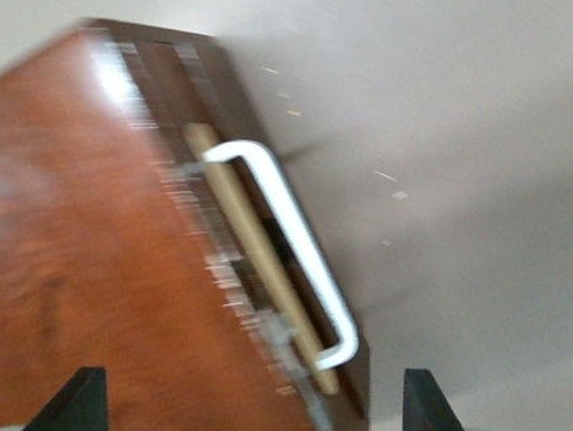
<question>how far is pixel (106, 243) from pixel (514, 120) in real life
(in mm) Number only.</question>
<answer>343</answer>
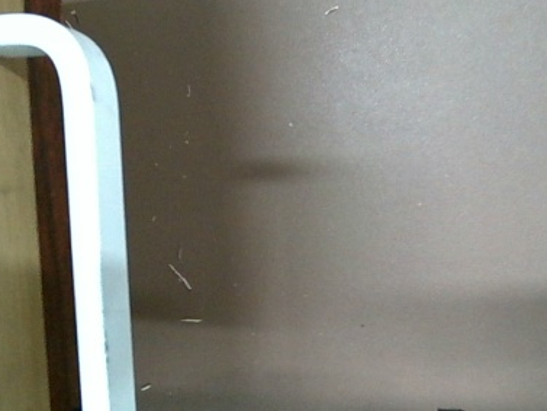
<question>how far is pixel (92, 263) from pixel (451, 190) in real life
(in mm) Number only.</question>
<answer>165</answer>
